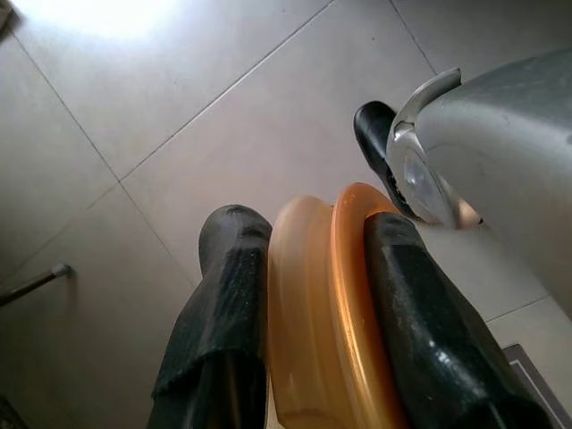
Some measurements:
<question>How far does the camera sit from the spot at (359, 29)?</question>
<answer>Approximately 0.547 m.</answer>
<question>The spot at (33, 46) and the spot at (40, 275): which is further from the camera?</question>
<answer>Looks like the spot at (40, 275).</answer>
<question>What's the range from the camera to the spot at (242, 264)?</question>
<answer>Looks like 0.069 m.</answer>
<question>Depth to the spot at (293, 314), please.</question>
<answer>0.070 m or so.</answer>
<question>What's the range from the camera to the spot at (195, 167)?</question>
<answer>Looks like 0.658 m.</answer>
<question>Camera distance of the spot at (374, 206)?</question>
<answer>It's about 0.099 m away.</answer>
